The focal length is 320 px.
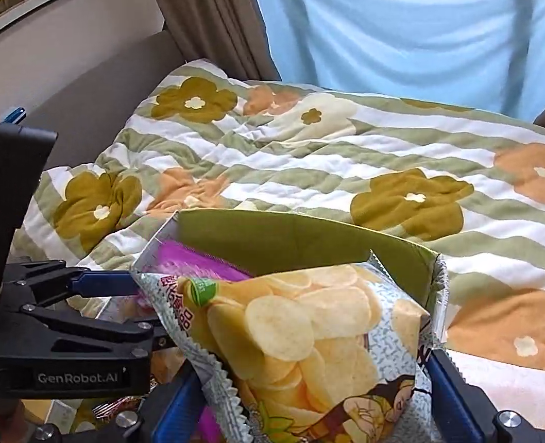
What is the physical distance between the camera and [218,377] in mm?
78

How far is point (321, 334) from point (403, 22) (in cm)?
124.9

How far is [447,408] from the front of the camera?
68 millimetres

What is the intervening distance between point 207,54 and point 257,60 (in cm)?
21.2

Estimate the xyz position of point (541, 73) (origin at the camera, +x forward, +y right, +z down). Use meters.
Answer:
(0.744, 0.927, -0.604)

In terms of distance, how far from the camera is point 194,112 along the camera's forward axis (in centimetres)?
97.5

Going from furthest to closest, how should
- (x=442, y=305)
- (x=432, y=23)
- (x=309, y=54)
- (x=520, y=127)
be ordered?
(x=309, y=54)
(x=432, y=23)
(x=520, y=127)
(x=442, y=305)

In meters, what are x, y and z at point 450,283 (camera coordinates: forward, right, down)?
(0.453, 0.292, 0.094)

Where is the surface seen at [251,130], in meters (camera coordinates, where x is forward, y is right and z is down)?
(0.942, -0.070, -0.281)

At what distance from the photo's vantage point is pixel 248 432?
68 mm

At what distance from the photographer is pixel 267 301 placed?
8.3 cm

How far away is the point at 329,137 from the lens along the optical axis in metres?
0.84

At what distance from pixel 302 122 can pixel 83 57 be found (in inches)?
33.84

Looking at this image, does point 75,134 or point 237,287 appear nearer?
point 237,287

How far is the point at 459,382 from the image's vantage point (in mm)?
72

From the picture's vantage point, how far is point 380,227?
583 mm

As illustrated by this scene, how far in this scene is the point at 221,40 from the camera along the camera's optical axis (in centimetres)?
112.6

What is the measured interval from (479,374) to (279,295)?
251mm

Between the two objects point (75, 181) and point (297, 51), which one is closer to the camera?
point (75, 181)

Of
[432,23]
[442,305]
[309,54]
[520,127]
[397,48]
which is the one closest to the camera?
[442,305]

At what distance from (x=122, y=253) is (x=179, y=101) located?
57.6 cm

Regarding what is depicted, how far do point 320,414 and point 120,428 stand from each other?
5.4 cm

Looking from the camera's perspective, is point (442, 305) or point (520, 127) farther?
point (520, 127)
